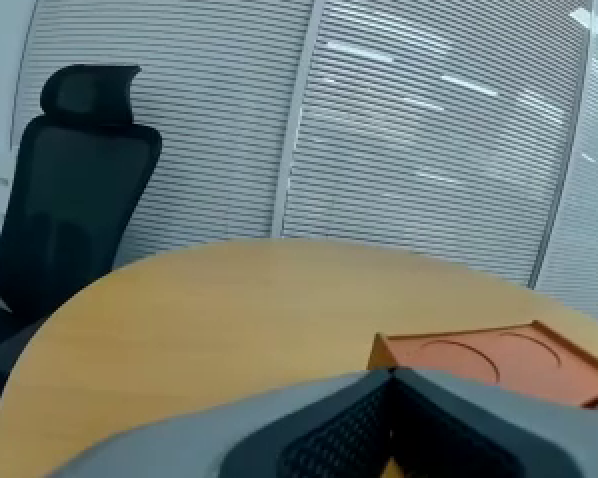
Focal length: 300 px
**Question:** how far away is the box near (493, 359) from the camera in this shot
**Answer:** 263 millimeters

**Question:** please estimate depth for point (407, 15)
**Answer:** 828 millimeters

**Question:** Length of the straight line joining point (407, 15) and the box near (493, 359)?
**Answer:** 1071 millimeters

